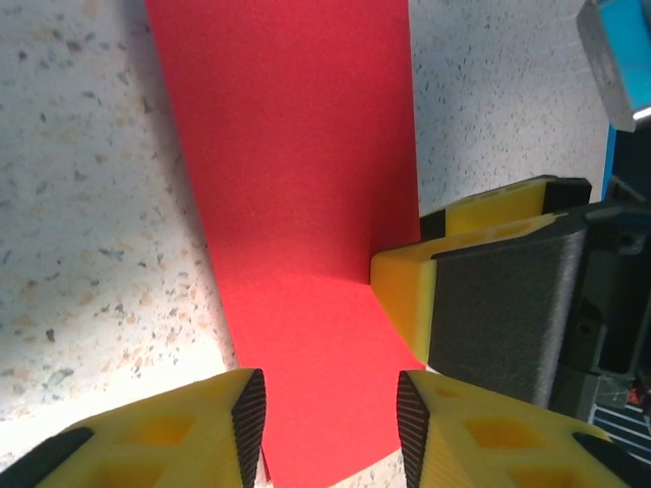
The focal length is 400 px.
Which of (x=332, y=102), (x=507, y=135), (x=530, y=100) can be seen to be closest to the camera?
(x=332, y=102)

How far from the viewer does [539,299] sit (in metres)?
0.104

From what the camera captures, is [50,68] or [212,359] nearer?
[50,68]

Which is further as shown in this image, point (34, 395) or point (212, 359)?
point (212, 359)

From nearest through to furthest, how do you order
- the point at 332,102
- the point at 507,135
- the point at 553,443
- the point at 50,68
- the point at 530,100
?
1. the point at 553,443
2. the point at 50,68
3. the point at 332,102
4. the point at 507,135
5. the point at 530,100

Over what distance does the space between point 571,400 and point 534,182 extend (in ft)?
0.298

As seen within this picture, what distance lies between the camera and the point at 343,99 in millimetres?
133

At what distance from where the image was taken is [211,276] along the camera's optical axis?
0.443 ft

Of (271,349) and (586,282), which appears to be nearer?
(586,282)

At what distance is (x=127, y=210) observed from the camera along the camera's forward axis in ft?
0.374

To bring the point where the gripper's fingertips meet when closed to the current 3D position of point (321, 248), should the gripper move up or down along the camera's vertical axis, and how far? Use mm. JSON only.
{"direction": "up", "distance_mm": 32}

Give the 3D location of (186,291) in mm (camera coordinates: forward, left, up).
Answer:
(130, 46, -16)

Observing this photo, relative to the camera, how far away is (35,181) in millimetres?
98

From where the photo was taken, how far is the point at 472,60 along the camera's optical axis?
23.3cm

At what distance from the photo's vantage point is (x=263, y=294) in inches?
5.40

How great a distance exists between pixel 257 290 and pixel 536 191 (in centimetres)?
12.0

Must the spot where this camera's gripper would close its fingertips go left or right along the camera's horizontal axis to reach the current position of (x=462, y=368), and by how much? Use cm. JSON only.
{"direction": "right", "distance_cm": 4.1}

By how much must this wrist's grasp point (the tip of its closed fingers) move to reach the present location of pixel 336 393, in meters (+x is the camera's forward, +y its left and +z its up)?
(0.070, -0.003, -0.028)

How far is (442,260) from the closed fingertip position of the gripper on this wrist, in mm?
49

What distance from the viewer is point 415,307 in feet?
0.406

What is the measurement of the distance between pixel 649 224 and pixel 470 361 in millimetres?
58

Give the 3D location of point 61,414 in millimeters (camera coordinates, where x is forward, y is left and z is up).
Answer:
(109, 73, -48)

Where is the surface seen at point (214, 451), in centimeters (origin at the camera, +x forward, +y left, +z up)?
(5.9, 1.7, -3.1)

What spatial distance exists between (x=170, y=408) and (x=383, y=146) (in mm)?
112

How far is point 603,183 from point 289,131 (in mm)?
493

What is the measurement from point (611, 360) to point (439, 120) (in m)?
0.148

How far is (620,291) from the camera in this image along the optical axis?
0.104 m
